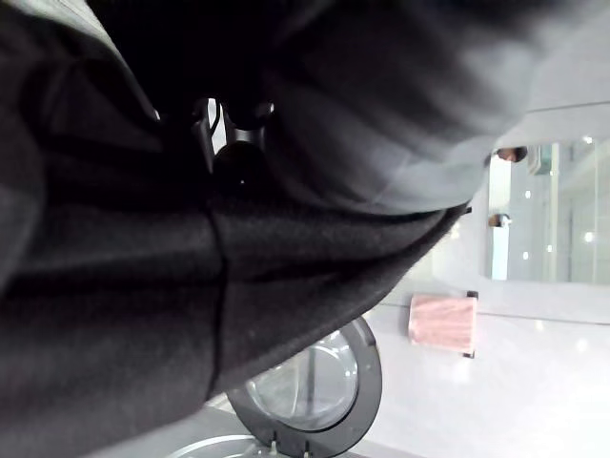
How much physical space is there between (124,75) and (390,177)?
2.64 inches

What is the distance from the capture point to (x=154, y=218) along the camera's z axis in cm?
6.0

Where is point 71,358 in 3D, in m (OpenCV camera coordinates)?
(-0.040, 0.020, 0.048)

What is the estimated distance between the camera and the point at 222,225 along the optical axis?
65 millimetres

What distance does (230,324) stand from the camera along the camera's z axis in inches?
2.49

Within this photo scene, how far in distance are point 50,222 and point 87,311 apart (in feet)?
0.087

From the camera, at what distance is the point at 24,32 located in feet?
0.242

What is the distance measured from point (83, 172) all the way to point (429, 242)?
8.0 centimetres

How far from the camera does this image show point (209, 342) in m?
0.061

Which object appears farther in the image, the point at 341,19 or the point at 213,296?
the point at 213,296

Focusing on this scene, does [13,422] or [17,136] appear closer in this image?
[13,422]

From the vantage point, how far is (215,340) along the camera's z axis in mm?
62

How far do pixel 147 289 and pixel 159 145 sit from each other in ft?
0.118

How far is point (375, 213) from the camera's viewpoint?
7.0 cm

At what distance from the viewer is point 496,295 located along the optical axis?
101.5 cm

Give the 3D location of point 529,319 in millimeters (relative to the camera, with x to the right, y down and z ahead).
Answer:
(727, 264, 956)

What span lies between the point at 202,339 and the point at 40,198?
4.8cm

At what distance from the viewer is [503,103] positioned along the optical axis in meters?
0.050

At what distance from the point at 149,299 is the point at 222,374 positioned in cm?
2.2

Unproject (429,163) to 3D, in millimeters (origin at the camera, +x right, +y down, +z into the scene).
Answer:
(25, -16, 61)

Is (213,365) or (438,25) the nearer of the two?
(438,25)
